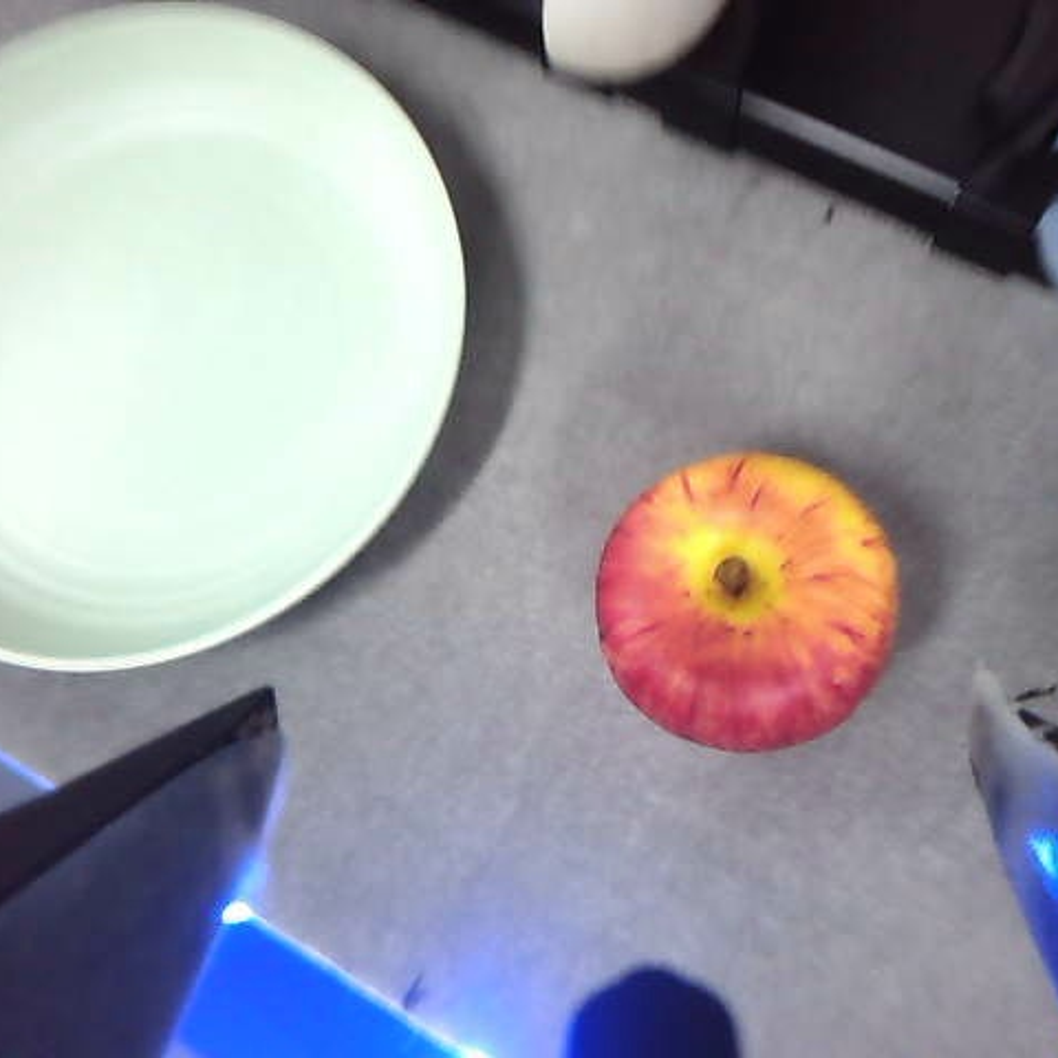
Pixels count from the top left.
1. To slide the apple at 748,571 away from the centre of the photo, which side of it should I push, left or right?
left
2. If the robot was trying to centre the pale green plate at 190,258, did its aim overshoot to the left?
no
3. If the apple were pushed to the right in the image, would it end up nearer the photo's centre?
no
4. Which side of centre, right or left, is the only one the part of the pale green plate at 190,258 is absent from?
right
